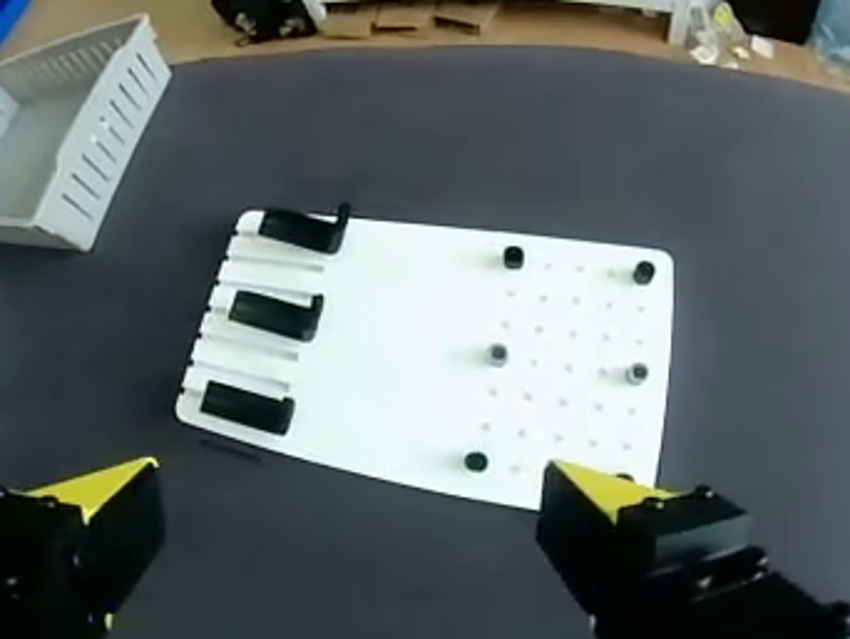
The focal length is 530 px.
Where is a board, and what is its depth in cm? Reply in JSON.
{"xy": [436, 413], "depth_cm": 28.7}
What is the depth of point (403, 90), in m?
0.40
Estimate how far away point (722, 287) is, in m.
0.27
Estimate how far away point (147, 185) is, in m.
0.44
